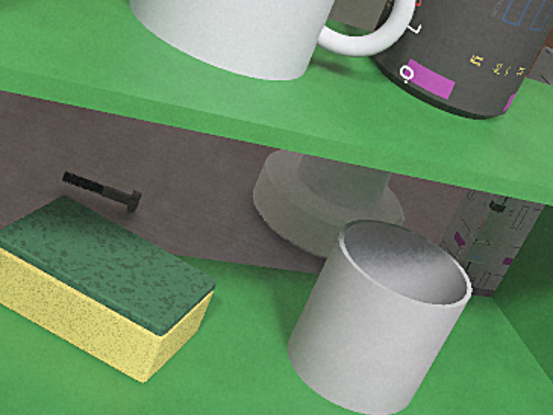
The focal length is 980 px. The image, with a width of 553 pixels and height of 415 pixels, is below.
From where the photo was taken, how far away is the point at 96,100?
38.9 centimetres

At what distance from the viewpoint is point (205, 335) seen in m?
0.581

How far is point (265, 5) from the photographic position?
17.25 inches

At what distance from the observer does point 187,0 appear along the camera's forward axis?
44.1cm

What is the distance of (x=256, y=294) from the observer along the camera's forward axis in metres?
0.638

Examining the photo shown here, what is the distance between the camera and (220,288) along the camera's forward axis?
62.9cm

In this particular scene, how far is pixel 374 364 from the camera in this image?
552 mm

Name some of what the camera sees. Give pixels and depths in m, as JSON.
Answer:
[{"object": "sponge", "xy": [97, 287], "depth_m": 0.517}, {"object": "bolt", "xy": [105, 191], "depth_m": 0.679}]

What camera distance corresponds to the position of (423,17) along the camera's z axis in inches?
19.80
